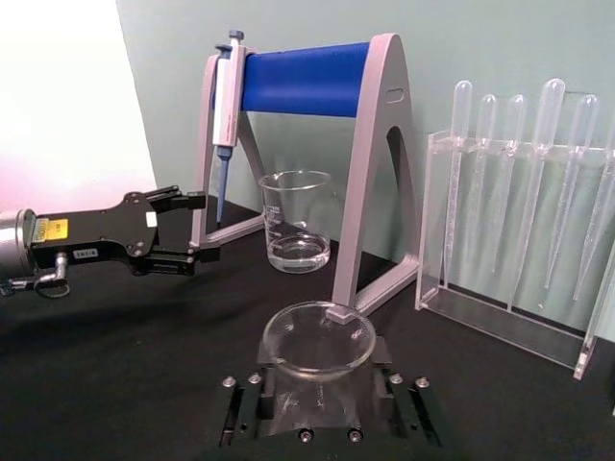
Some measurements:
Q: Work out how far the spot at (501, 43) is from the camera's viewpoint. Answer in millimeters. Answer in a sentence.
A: From the viewpoint of this photo, the spot at (501, 43) is 341 millimeters away.
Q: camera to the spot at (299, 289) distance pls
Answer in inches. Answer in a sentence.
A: The camera is separated from the spot at (299, 289) by 18.0 inches.
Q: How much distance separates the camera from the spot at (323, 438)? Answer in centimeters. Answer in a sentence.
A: The distance from the camera to the spot at (323, 438) is 9.8 centimeters.
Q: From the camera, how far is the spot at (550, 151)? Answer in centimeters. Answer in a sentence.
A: The distance from the camera to the spot at (550, 151) is 29.4 centimeters.
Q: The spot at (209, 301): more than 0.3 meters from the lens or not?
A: Yes.
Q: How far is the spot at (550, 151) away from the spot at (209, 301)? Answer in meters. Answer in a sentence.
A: distance from the spot at (550, 151) to the spot at (209, 301) is roughly 0.366 meters
